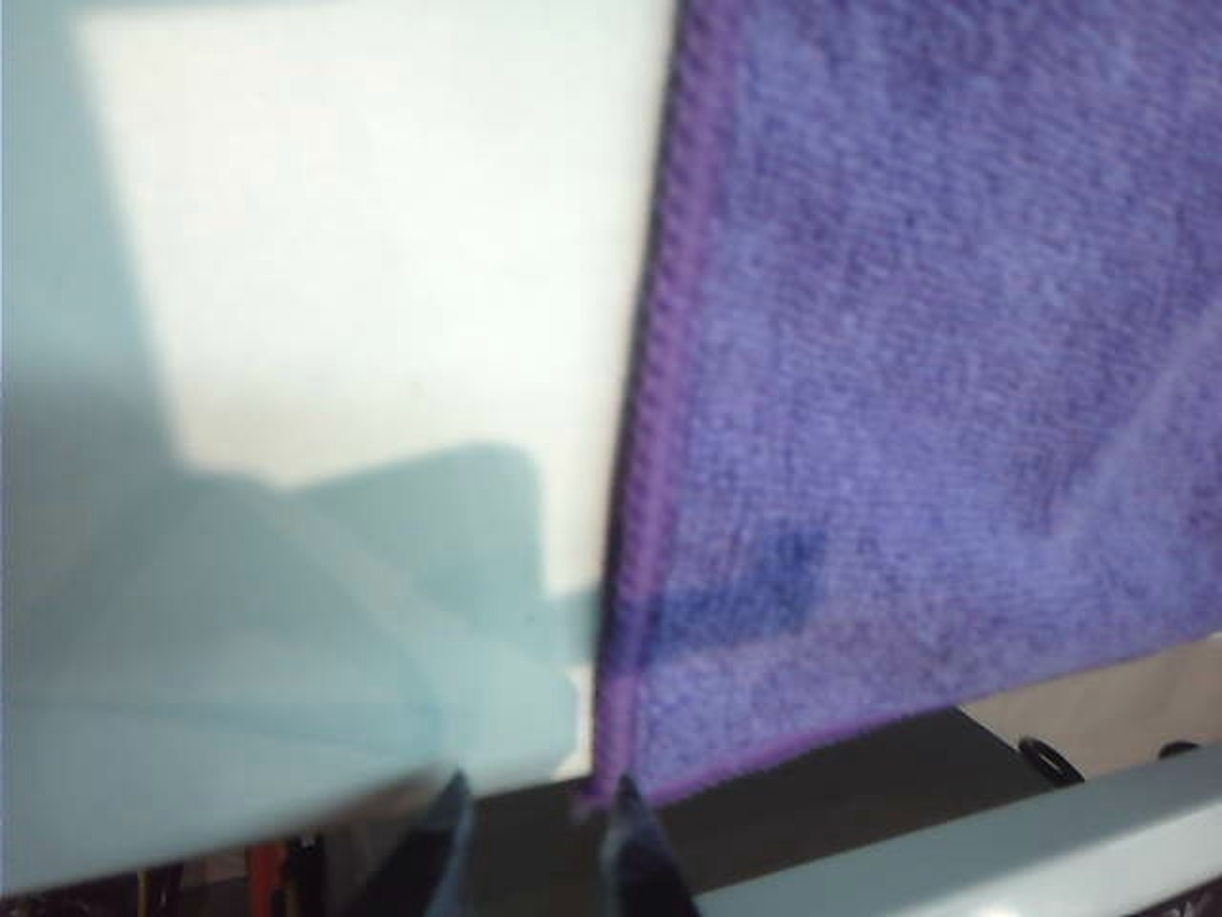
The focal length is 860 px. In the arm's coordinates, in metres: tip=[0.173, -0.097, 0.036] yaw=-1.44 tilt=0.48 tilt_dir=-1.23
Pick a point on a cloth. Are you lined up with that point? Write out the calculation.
Cloth: at (923, 482)
Where the gripper would land: (502, 732)
Offset right in the image ≈ 0.060 m
Offset up in the image ≈ 0.023 m
Image right, in the arm's axes = (cos(yaw), sin(yaw)) = (cos(-1.44), sin(-1.44)) = (0.130, -0.991)
Image up, in the arm's axes = (-sin(yaw), cos(yaw)) = (0.991, 0.130)
Move = offset right × image right + offset up × image up = 0.060 × (0.130, -0.991) + 0.023 × (0.991, 0.130) = (0.031, -0.056) m
New position = tip + move = (0.173, -0.097) + (0.031, -0.056) = (0.204, -0.153) m
Length of the move = √(0.031² + (-0.056)²) = 0.064 m
Lined up (within 0.02 m)? 0.064 ≥ 0.02, so no
